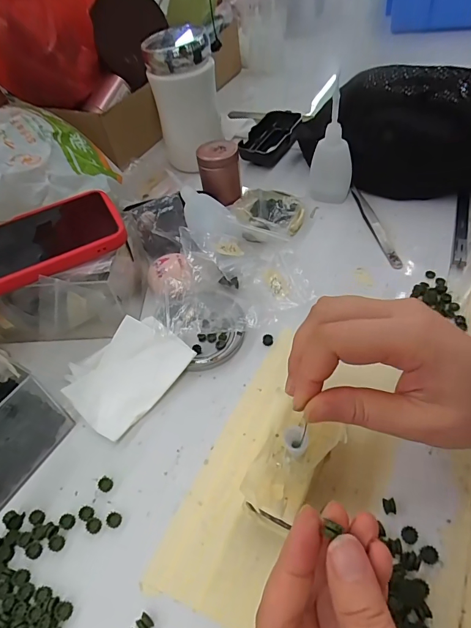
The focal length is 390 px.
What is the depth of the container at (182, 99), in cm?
46.3
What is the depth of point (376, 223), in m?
0.399
